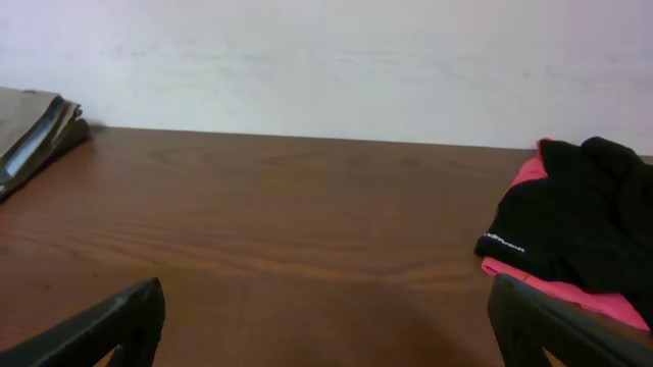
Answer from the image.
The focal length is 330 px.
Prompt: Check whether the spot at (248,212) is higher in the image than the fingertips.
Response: Yes

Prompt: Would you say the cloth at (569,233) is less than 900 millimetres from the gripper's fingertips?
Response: Yes

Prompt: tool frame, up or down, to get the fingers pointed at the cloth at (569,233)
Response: Down

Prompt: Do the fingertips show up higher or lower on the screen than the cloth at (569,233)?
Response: Lower

